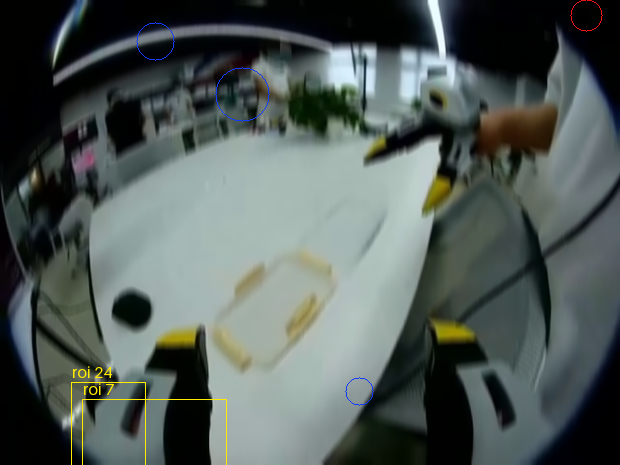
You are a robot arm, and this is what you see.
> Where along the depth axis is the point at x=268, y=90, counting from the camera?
1351 mm.
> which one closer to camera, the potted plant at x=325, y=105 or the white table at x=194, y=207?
The white table.
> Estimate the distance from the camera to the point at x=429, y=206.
213 mm.
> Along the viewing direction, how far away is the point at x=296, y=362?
212 mm.
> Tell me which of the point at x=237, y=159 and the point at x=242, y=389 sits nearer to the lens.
The point at x=242, y=389.
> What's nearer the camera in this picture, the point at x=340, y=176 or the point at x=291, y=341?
The point at x=291, y=341.
